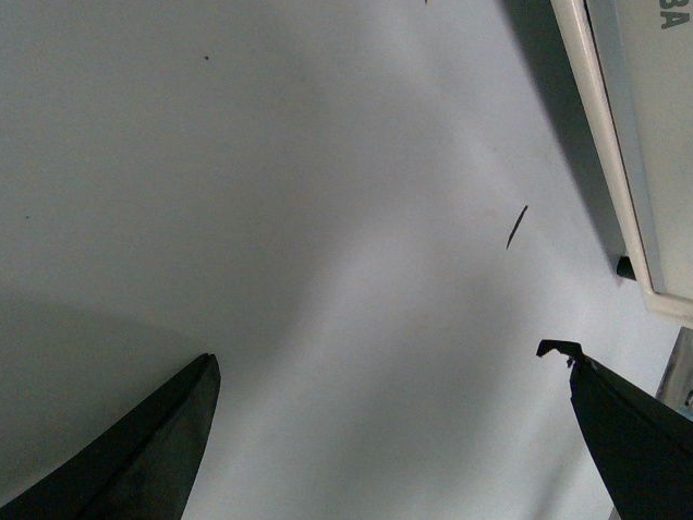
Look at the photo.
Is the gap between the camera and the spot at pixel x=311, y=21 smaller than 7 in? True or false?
true
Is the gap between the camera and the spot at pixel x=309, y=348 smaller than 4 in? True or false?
false
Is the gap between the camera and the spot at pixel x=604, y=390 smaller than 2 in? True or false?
false
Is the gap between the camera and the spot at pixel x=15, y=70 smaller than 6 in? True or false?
true
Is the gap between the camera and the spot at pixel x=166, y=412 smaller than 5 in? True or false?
true
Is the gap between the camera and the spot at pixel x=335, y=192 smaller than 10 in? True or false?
true
